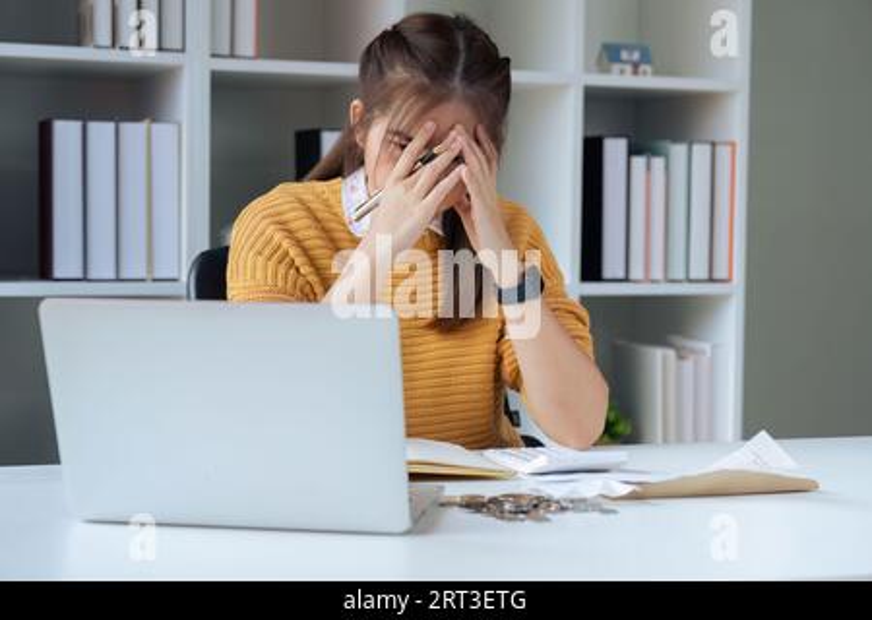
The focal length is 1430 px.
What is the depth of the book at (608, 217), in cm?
277.1
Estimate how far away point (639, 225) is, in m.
2.793
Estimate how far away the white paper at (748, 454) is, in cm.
170.9
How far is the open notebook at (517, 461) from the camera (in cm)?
164.3
